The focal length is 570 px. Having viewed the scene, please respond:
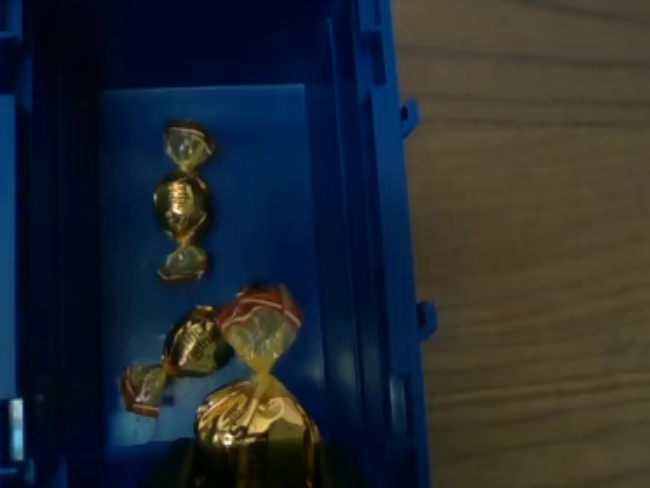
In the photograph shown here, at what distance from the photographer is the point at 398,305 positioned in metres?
0.137

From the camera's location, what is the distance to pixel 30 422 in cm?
12.4

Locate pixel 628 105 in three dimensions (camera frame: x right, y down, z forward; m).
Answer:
(0.129, -0.059, 0.261)

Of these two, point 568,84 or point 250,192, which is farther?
point 568,84

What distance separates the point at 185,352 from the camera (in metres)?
0.188

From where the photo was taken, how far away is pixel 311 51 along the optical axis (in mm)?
202

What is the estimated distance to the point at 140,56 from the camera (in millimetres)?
193

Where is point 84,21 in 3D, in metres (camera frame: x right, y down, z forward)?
(-0.073, -0.068, 0.170)

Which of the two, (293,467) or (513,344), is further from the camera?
(513,344)

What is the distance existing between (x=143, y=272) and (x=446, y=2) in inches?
6.70

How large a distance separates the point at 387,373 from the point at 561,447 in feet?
0.423

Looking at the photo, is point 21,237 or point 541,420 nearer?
point 21,237

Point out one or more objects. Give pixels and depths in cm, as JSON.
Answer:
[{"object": "gold-wrapped candy", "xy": [257, 440], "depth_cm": 8.8}]

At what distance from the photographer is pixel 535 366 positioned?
23.2cm

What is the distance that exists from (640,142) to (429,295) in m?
0.117

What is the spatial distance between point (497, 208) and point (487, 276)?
29 millimetres

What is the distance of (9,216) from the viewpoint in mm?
123

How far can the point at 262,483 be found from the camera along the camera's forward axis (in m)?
0.087
